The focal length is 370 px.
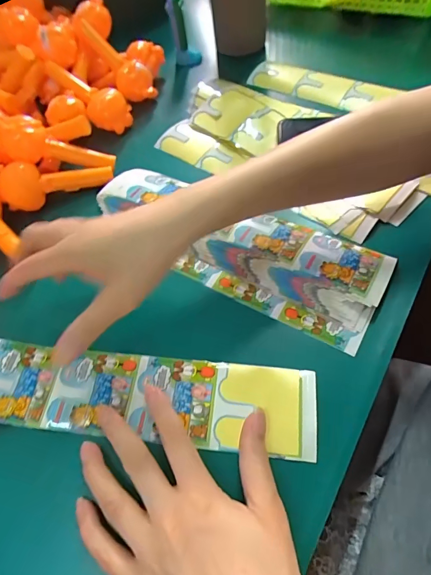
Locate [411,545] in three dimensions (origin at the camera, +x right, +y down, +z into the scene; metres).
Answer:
(0.160, 0.210, 0.299)

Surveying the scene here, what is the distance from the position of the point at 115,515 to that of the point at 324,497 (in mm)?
130

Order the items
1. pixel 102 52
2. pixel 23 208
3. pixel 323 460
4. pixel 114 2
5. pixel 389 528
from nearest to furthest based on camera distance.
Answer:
pixel 323 460
pixel 389 528
pixel 23 208
pixel 102 52
pixel 114 2

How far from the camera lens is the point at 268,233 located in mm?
332

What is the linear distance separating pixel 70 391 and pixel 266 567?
0.177 meters

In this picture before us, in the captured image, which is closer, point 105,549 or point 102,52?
point 105,549

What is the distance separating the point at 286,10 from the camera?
1.903 feet

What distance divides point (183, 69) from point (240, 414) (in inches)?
19.38

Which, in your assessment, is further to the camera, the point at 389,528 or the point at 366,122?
the point at 389,528

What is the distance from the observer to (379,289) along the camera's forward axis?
292 mm

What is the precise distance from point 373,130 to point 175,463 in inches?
10.33

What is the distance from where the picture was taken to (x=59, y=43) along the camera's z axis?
1.484ft

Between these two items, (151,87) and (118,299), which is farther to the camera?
(151,87)

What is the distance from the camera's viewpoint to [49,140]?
377 millimetres

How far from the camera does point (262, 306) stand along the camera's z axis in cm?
30.9

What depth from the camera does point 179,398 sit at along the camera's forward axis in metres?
0.274

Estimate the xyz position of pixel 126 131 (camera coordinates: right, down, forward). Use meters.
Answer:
(-0.112, -0.197, 0.464)

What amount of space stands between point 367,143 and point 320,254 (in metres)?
0.093

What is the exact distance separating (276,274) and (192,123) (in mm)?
240

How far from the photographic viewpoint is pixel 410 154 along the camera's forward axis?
0.275m

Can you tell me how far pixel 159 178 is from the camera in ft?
1.293

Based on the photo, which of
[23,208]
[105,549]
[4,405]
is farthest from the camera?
[23,208]

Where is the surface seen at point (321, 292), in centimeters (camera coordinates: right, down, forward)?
(8.6, 0.4, 29.9)
